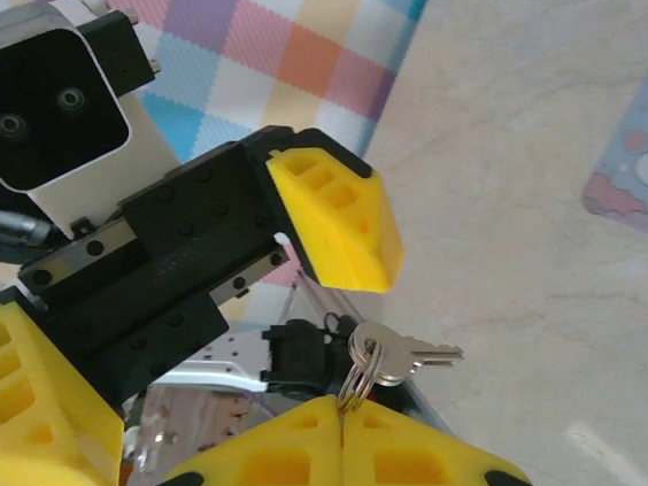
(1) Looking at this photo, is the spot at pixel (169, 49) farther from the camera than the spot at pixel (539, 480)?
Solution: Yep.
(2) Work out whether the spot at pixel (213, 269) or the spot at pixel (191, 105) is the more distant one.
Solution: Of the spot at pixel (213, 269) and the spot at pixel (191, 105), the more remote from the camera is the spot at pixel (191, 105).
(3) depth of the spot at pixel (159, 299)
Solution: In camera coordinates, the spot at pixel (159, 299) has a depth of 17.9 cm.
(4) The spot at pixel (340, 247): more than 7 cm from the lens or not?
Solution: Yep.
